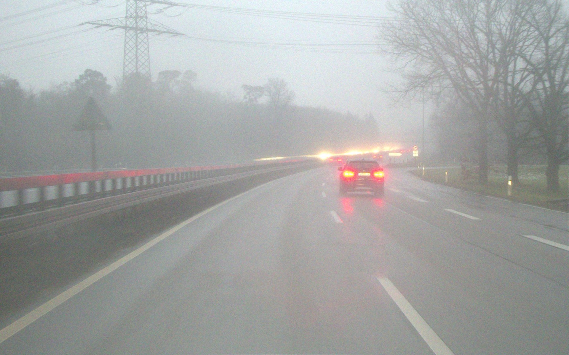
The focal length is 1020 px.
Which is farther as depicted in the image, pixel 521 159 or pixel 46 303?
pixel 521 159

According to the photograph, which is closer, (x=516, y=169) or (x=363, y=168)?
(x=363, y=168)

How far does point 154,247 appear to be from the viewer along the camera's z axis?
17.4m

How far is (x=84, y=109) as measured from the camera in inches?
880

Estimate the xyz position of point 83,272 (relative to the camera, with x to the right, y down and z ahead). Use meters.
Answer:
(-2.66, 1.31, 13.52)

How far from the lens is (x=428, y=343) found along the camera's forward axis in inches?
345

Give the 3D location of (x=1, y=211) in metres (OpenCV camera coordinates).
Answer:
(-3.81, 0.50, 13.78)

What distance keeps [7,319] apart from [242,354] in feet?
8.61

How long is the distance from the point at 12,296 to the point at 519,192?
39.3 metres

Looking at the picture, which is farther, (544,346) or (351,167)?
(351,167)

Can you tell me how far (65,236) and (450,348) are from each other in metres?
10.9

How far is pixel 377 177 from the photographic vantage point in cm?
4283

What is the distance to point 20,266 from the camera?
13337 millimetres

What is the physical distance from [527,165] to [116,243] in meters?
33.5

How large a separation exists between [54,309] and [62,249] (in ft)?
17.8

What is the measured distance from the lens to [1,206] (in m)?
13.7

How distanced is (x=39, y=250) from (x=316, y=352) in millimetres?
8022

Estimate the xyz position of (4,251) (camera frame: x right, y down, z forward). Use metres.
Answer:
(-3.75, 1.04, 13.73)

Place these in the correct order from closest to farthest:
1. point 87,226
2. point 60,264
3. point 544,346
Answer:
point 544,346
point 60,264
point 87,226

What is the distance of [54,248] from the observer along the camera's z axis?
15.3 metres

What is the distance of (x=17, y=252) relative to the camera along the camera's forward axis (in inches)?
605

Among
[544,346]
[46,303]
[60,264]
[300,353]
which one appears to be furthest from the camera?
[60,264]

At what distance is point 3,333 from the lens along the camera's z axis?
870 cm
